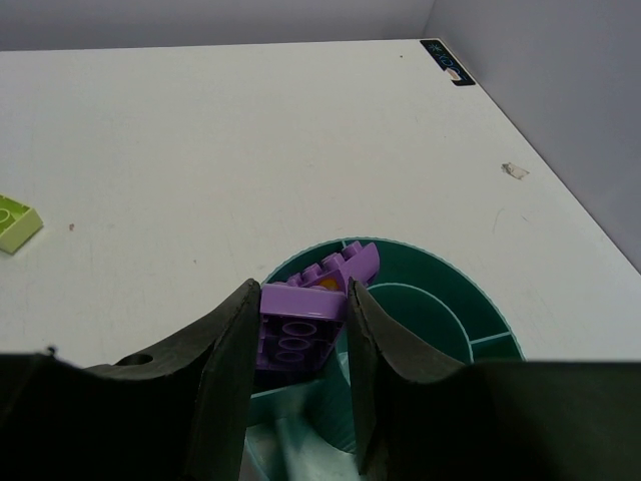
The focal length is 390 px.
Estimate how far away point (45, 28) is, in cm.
44.3
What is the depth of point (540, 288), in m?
0.35
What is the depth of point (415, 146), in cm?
43.5
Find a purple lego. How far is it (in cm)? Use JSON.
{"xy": [301, 308], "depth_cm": 14.0}
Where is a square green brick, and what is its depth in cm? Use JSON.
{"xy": [21, 220], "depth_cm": 28.1}
